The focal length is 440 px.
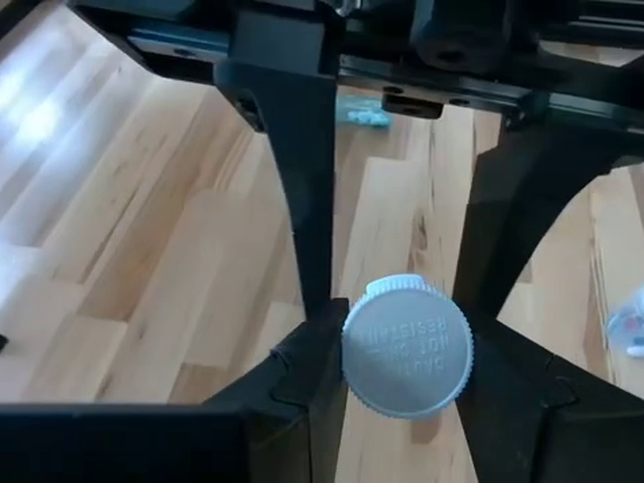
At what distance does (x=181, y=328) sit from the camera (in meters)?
0.30

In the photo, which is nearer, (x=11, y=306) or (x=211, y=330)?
(x=211, y=330)

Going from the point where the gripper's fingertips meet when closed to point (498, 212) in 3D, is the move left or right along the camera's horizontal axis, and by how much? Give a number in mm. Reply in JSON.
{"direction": "right", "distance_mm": 30}

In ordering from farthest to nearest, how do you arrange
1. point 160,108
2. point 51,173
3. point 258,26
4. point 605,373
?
point 160,108
point 51,173
point 605,373
point 258,26

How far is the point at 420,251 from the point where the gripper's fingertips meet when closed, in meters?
0.22

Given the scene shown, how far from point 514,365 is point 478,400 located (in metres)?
0.02

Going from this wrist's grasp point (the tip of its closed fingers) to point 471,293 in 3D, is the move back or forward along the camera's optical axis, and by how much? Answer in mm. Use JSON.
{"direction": "forward", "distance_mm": 22}

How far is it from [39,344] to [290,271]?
6.70 inches

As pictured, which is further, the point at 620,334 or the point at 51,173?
the point at 51,173

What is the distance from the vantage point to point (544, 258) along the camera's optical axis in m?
0.31

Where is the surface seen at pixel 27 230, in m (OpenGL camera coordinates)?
(-0.226, 0.009, -0.358)

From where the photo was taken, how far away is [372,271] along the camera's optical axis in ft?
1.03

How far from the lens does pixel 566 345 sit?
0.893 feet

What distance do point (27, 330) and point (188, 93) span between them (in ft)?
0.83

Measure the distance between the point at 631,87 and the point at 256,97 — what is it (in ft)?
0.34

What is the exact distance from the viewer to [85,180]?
0.38 meters

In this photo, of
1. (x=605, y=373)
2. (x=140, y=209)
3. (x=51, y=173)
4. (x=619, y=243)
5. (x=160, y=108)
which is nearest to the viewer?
(x=605, y=373)

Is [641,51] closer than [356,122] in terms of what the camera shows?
No

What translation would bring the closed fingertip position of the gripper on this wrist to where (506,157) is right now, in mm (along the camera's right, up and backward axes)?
(32, 44, -13)

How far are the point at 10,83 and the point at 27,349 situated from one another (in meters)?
0.30

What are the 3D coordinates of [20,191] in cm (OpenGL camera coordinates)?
(-24.7, 4.1, -38.2)

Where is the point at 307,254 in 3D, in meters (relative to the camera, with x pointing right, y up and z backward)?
(-0.004, -0.004, -0.126)

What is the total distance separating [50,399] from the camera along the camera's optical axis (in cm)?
28.2

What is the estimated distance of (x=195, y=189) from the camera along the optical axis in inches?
14.58

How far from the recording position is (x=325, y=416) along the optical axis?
0.07m

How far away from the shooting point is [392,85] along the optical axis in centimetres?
11.4

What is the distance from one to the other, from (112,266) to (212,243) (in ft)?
0.24
